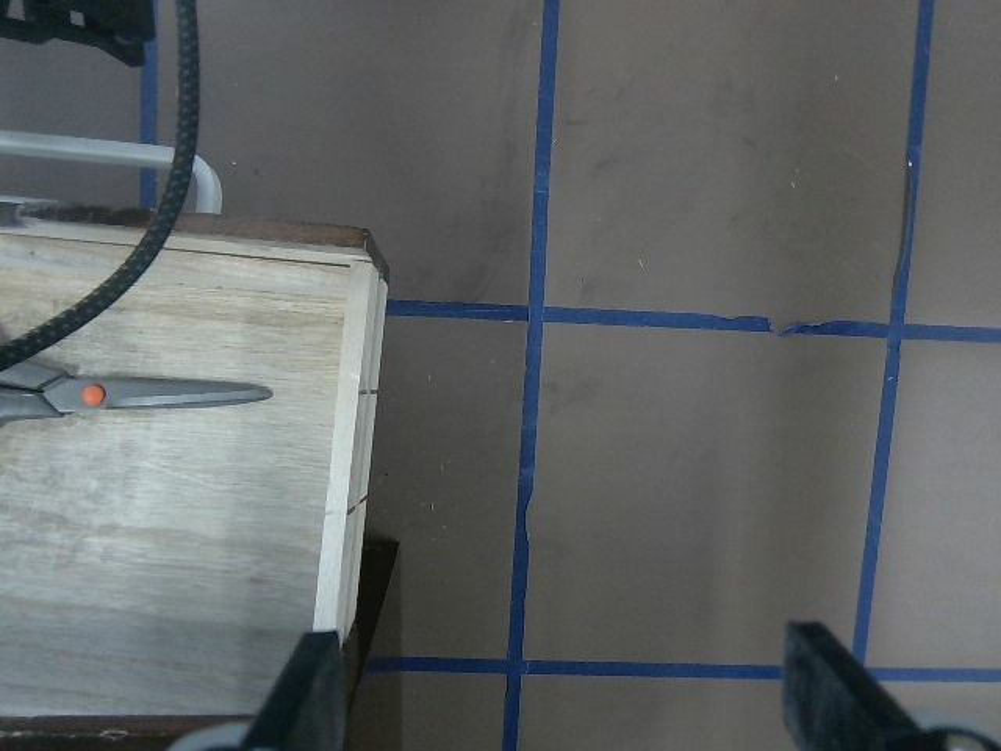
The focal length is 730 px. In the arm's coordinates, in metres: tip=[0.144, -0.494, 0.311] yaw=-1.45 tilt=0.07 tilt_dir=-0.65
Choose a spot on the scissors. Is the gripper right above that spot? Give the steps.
Scissors: pixel (36, 391)
Going straight down, the gripper lands at: (502, 441)
Gap right in the picture ≈ -0.224 m
Gap up in the picture ≈ 0.048 m
Picture right, in the arm's axes = (cos(yaw), sin(yaw)) = (cos(-1.45), sin(-1.45)) = (0.121, -0.993)
Picture up, in the arm's axes = (-sin(yaw), cos(yaw)) = (0.993, 0.121)
Move = gap right · picture right + gap up · picture up = -0.224 · (0.121, -0.993) + 0.048 · (0.993, 0.121) = (0.021, 0.228) m
Goal = tip + move = (0.144, -0.494) + (0.021, 0.228) = (0.165, -0.266) m
Length of the move = √(0.021² + 0.228²) = 0.229 m
Lined up (within 0.02 m)? 0.229 ≥ 0.02, so no
